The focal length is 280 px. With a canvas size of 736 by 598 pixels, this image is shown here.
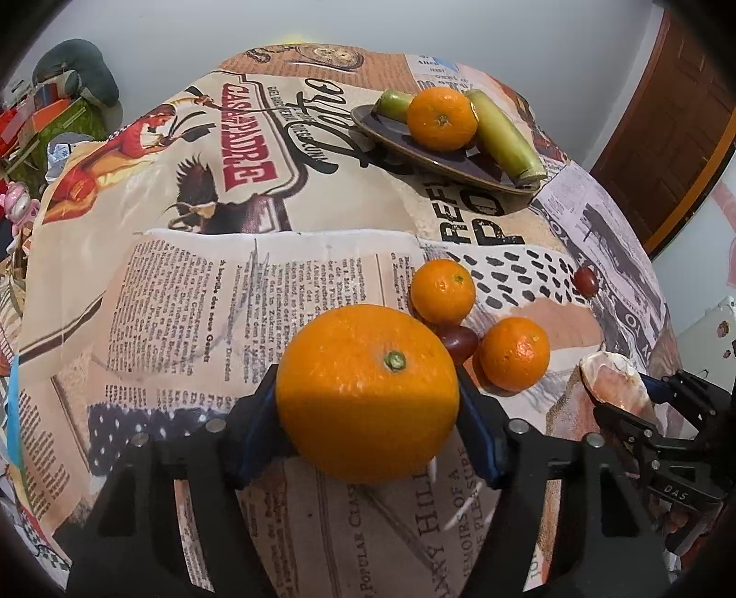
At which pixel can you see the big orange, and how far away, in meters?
(368, 391), 0.077 meters

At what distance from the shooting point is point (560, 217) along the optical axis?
23.5 cm

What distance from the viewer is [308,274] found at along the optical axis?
14.7 cm

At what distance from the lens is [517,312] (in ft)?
0.513

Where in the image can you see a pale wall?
[183,36]

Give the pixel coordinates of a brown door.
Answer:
[680, 120]

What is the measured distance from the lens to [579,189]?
277 millimetres

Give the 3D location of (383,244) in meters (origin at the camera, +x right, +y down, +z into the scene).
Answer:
(0.008, -0.030, 0.163)

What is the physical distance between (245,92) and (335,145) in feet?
0.670

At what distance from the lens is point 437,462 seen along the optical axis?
105mm

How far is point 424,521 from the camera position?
89 mm

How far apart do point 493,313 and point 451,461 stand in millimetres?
87

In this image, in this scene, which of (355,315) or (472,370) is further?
(472,370)

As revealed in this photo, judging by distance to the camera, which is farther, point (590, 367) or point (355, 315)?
point (590, 367)

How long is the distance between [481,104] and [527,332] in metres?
0.215

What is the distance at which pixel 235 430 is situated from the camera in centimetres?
7.0

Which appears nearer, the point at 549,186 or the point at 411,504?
the point at 411,504

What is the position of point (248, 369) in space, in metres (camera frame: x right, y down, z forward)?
(-0.053, 0.032, 0.114)

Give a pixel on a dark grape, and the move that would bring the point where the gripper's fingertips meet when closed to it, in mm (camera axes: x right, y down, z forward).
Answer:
(458,343), offset (43, -12, -1)

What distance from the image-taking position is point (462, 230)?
7.38 inches

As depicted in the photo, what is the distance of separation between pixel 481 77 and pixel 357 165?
47.1cm
